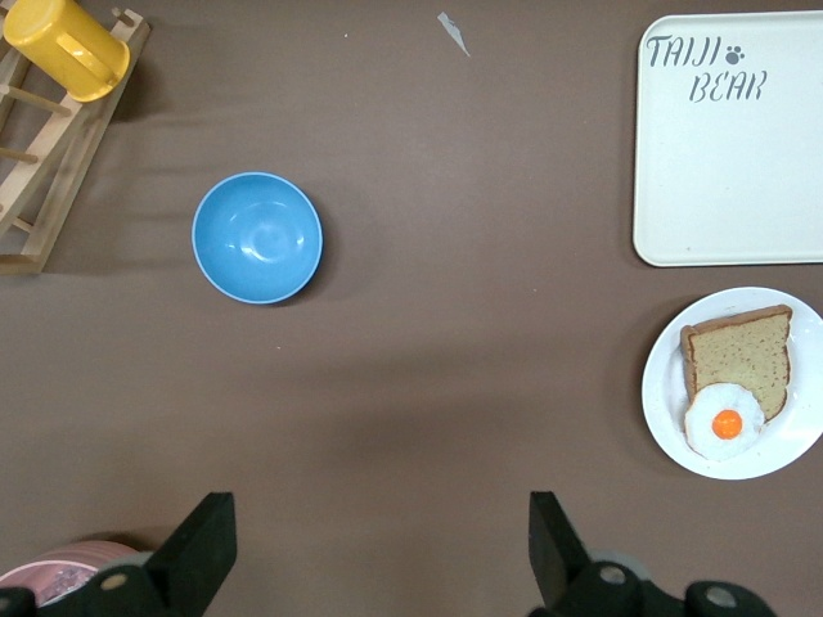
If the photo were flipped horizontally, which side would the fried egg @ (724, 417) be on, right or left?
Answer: left
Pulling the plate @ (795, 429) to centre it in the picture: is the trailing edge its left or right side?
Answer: right
